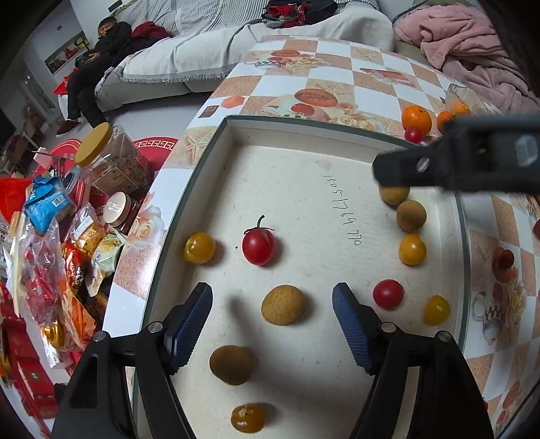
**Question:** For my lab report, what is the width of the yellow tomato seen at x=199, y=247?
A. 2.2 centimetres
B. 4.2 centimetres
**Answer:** A

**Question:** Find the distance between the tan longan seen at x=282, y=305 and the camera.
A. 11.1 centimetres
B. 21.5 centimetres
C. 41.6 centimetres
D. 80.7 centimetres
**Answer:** A

